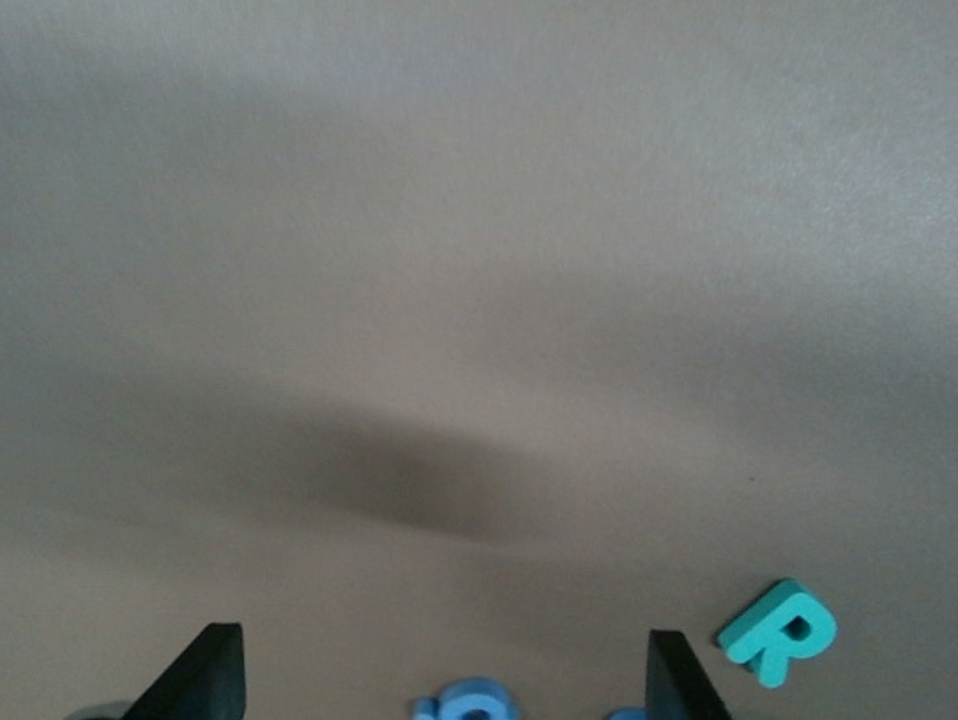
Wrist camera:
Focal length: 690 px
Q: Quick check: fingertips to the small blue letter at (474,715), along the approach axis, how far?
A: 7 centimetres.
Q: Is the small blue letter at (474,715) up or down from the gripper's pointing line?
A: Down.
